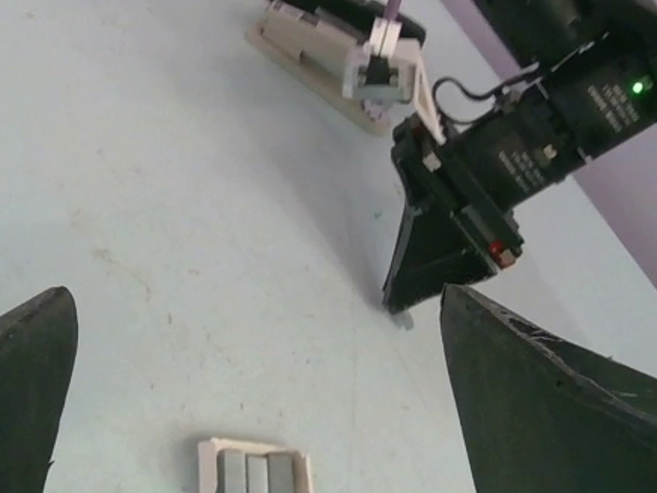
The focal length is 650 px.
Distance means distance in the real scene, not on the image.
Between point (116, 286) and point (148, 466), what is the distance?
3.87 inches

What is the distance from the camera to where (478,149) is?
0.39 m

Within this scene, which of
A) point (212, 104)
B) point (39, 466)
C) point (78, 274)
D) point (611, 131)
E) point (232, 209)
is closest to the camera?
point (39, 466)

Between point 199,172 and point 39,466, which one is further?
point 199,172

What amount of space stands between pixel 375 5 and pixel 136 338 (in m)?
0.39

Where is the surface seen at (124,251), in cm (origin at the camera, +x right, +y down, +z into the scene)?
(-11.8, 0.3, 36.3)

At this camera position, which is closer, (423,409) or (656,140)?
(423,409)

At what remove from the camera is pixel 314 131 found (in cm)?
53.3

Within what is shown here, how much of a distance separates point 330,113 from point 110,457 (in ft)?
1.16

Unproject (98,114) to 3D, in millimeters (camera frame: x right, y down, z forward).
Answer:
(-150, -86, 404)

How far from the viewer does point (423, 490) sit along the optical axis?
1.327 feet

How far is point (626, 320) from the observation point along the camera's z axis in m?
0.67

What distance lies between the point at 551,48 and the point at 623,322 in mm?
387

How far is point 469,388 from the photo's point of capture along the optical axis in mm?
133

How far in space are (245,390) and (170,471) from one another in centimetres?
6.6

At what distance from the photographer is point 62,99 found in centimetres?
39.3

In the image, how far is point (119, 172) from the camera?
390 mm

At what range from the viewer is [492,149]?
1.267ft

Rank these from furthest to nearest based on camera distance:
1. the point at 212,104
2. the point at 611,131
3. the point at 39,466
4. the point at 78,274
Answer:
the point at 212,104, the point at 611,131, the point at 78,274, the point at 39,466

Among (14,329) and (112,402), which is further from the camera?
(112,402)

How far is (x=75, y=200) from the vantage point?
0.36m

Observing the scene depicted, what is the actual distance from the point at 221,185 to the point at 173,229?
0.06m

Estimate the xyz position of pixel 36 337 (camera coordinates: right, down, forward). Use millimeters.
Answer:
(-55, 17, 118)
